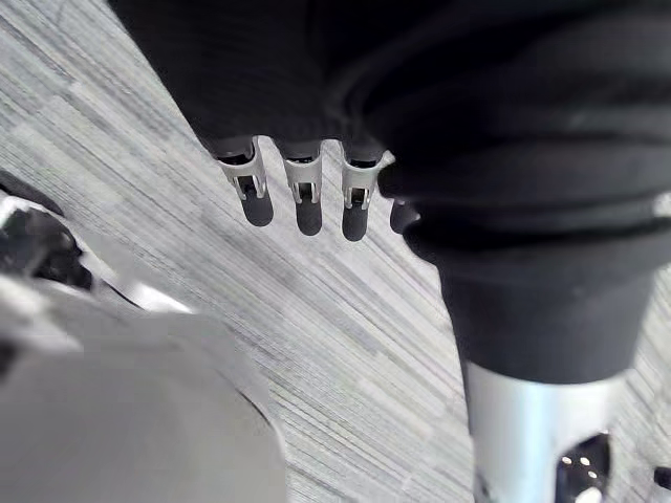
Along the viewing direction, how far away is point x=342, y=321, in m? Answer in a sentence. Along the camera's viewing axis, point x=342, y=321 is 0.624 m out.
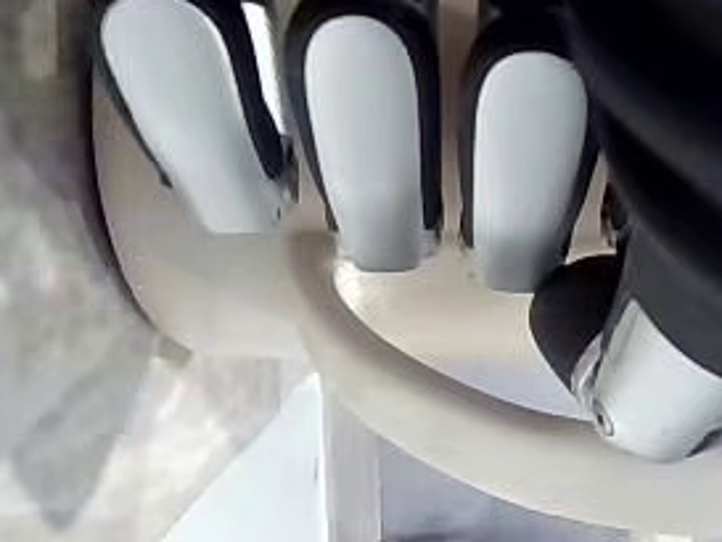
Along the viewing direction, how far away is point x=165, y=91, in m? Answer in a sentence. Along the camera's viewing axis, point x=165, y=91 is 0.106 m out.
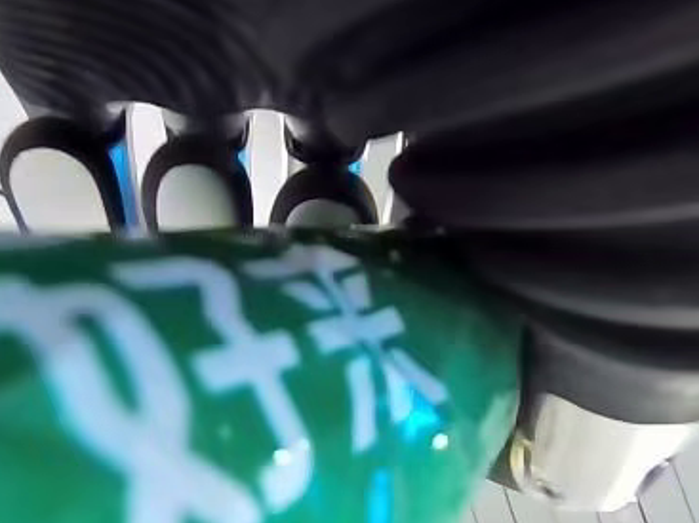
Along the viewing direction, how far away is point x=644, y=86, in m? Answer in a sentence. Along the camera's viewing axis, point x=644, y=86 is 0.059 m out.
